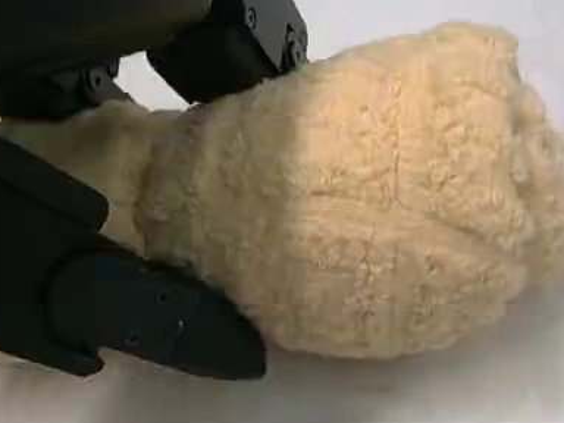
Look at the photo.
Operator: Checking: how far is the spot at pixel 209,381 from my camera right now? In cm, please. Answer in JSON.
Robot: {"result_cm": 15.1}
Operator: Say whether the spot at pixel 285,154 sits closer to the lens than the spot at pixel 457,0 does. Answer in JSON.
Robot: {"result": true}
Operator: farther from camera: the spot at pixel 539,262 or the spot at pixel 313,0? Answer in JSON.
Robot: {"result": "spot at pixel 313,0"}
